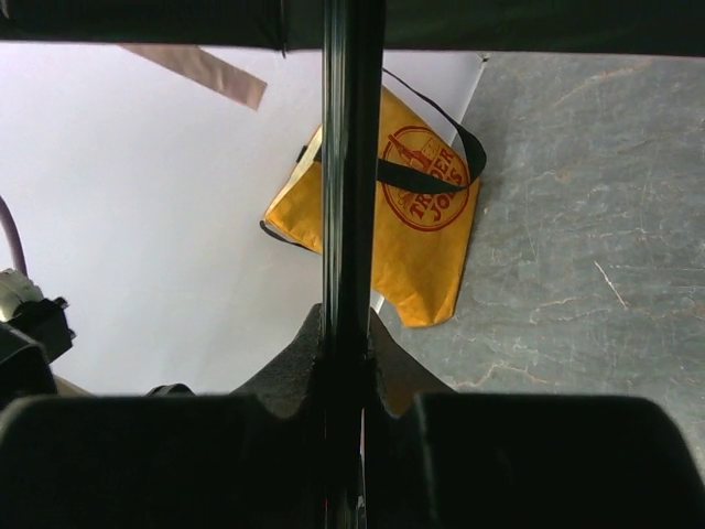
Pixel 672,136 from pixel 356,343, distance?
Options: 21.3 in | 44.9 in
21.3 in
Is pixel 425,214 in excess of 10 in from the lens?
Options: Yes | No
Yes
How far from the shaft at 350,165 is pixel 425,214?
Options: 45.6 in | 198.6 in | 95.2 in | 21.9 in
21.9 in
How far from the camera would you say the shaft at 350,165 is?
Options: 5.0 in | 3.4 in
3.4 in
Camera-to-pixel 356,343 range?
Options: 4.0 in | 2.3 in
4.0 in
